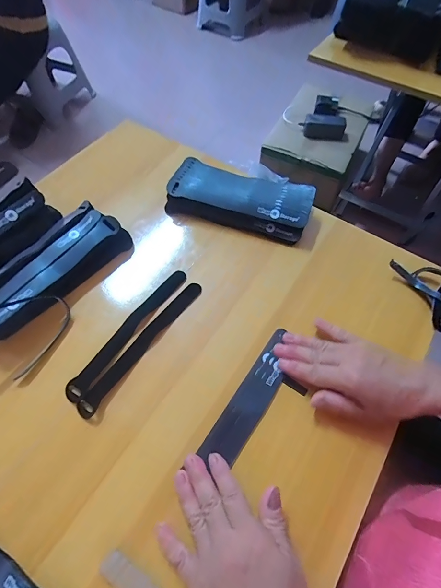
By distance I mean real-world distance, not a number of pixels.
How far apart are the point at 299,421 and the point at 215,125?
1.733 m

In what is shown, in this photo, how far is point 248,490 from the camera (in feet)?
1.072

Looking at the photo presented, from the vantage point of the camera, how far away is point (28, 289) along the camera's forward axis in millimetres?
363

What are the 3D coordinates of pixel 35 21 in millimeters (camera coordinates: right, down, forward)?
(-650, -955, 1121)

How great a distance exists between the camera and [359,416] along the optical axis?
0.315m

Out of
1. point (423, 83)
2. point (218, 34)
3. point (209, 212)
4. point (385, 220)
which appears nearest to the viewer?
point (209, 212)

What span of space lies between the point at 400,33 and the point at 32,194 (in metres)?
0.828

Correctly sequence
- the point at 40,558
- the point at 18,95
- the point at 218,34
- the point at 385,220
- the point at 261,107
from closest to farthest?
the point at 40,558, the point at 385,220, the point at 18,95, the point at 261,107, the point at 218,34

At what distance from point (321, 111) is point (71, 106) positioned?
1093 mm

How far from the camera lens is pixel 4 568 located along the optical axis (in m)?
0.271

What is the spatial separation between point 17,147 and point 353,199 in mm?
1328

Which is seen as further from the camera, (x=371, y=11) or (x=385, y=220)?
(x=385, y=220)

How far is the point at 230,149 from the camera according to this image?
5.471 feet

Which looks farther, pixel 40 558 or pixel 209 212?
pixel 209 212

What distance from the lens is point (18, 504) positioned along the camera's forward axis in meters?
0.307

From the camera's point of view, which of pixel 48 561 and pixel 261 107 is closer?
pixel 48 561

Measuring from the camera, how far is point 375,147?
1.066 m

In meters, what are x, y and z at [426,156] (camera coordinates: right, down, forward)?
(0.747, -0.500, 1.159)

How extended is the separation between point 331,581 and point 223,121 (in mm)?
1844

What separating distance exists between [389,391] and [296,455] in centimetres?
12.1

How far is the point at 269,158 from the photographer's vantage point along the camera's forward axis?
1048 millimetres

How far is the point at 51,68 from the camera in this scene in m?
1.473

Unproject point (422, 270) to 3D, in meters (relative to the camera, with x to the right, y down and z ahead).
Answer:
(0.264, -0.030, 0.418)
